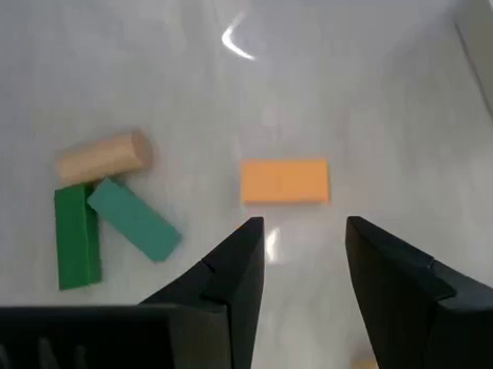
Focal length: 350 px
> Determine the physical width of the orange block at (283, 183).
30mm.
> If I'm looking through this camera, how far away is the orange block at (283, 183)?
235mm.
